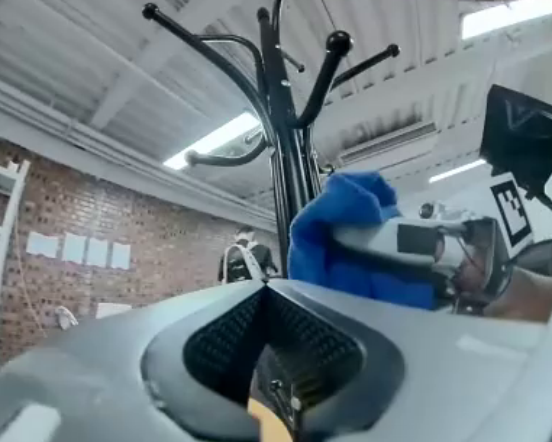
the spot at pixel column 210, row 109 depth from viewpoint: 2.14 m
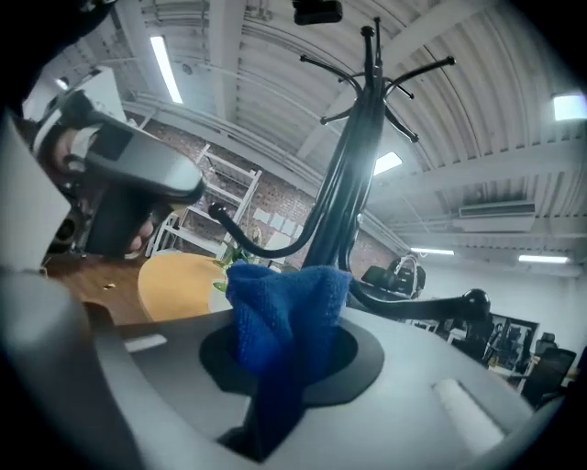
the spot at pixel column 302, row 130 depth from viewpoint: 2.10 m
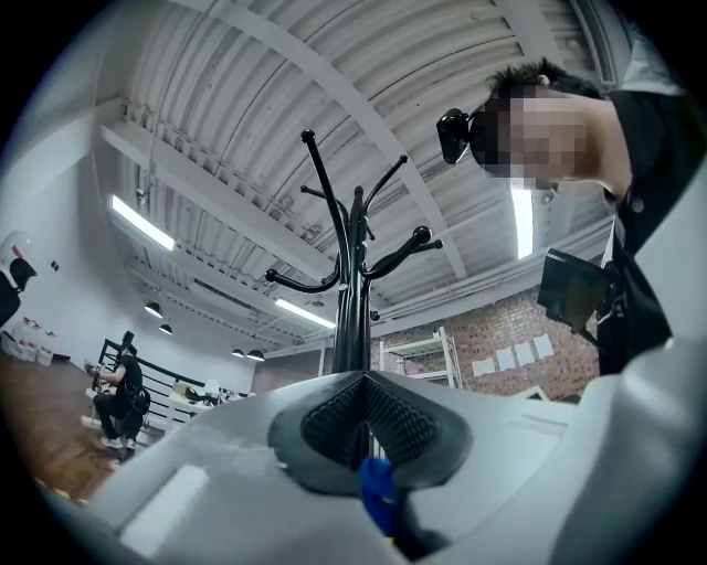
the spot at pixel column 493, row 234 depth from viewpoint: 1.91 m
